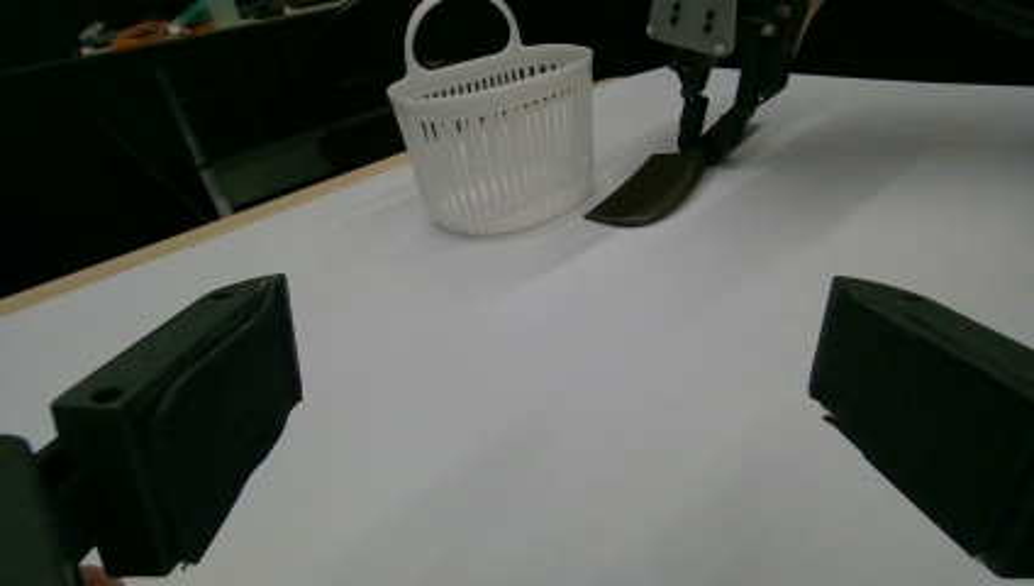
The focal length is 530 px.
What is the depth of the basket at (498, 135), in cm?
34.0
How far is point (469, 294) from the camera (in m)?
0.302
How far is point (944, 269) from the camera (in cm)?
26.3
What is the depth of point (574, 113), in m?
0.332
